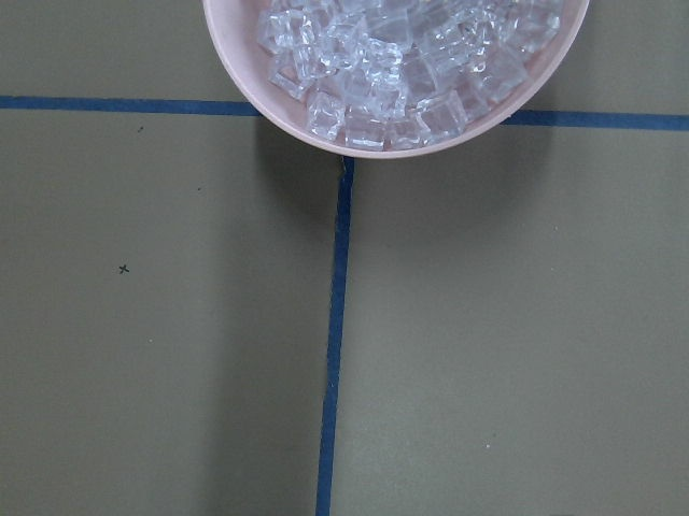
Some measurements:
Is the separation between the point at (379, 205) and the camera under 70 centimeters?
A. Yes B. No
A.
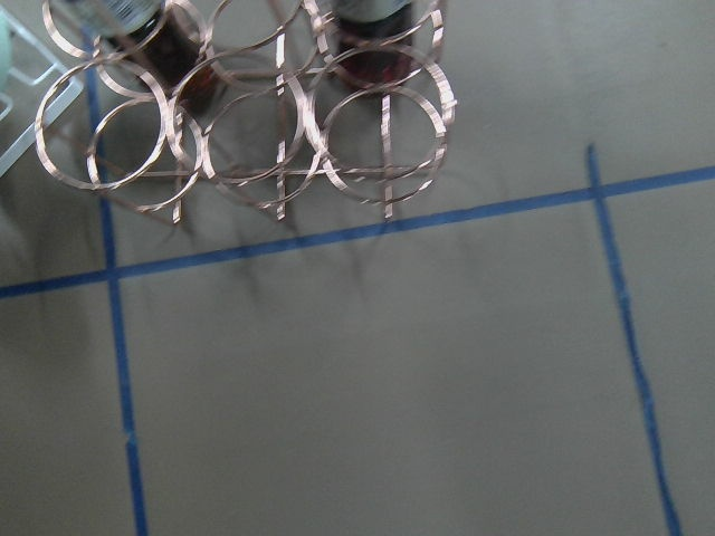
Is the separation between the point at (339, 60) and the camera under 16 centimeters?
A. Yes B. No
B.
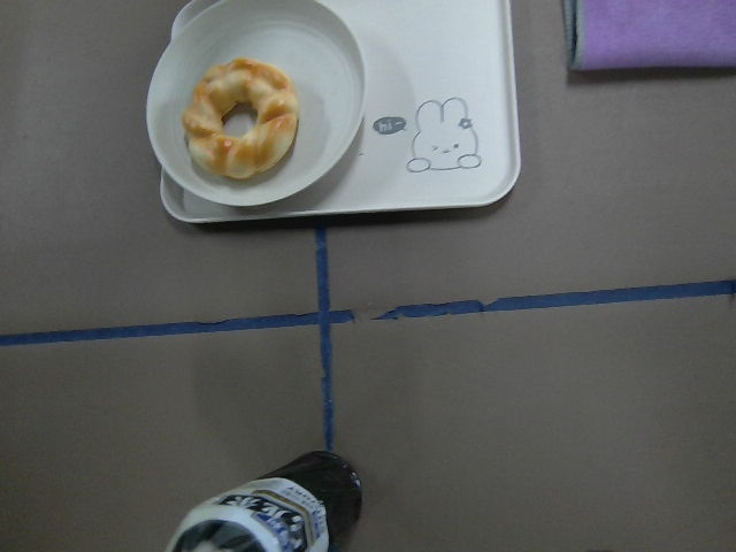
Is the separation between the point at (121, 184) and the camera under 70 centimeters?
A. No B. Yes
B.
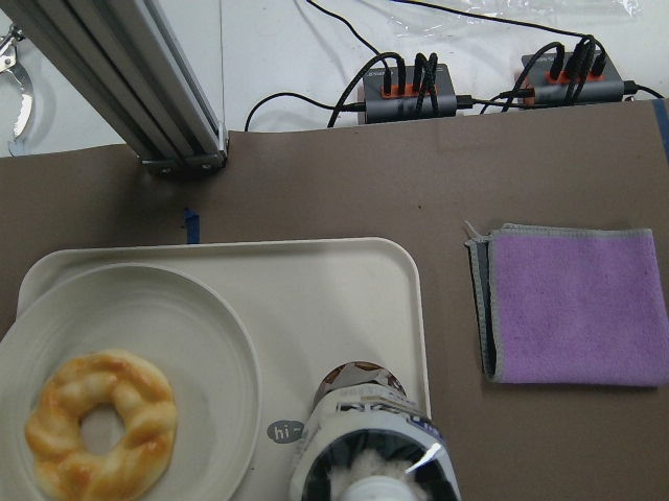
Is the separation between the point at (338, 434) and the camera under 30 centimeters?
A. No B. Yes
B.
